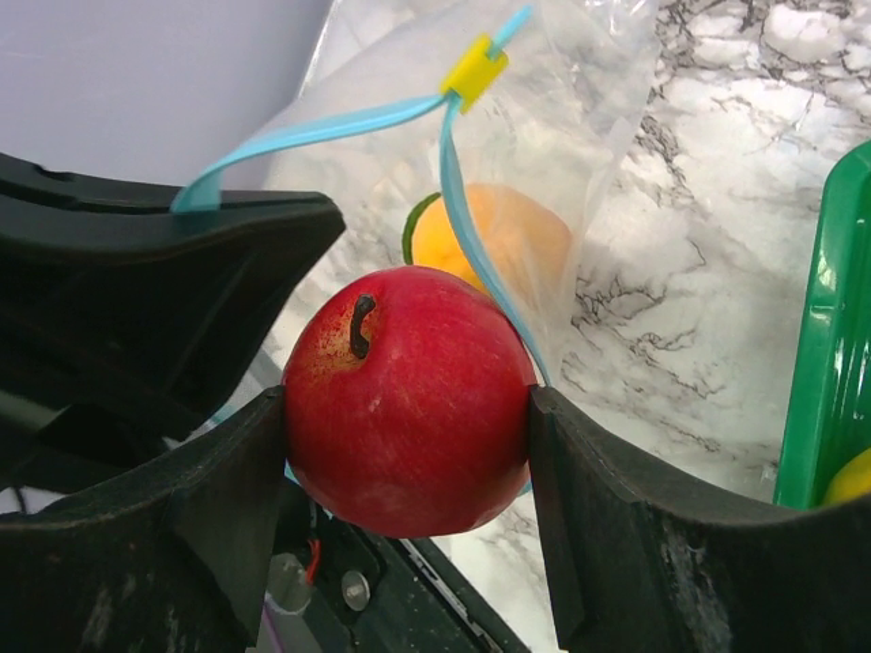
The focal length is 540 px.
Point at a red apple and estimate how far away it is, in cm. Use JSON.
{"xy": [410, 374], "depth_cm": 12.3}
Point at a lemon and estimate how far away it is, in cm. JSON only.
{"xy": [851, 482], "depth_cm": 19.9}
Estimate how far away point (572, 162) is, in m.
0.33
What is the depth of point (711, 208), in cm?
27.8
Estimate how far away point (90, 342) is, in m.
0.12
